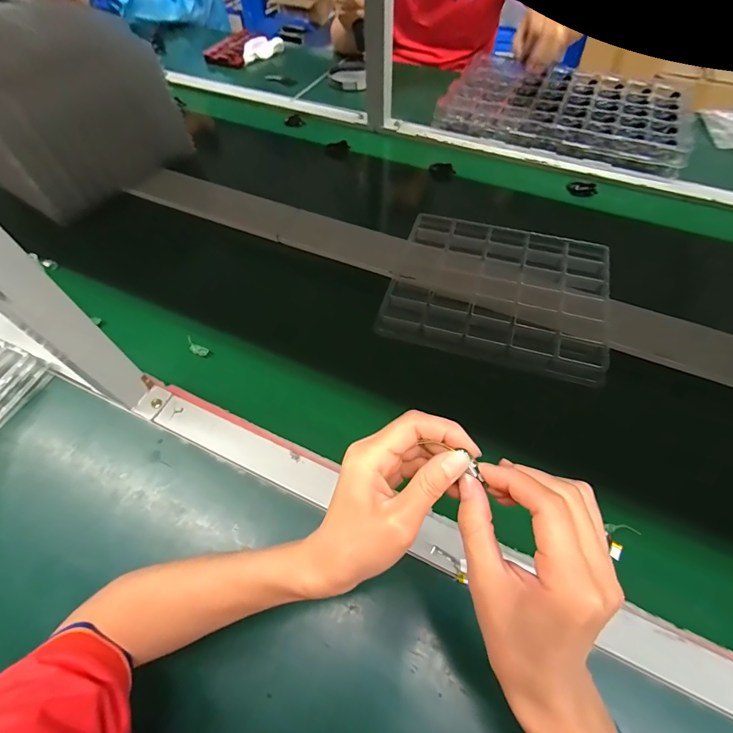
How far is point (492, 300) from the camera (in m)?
0.538
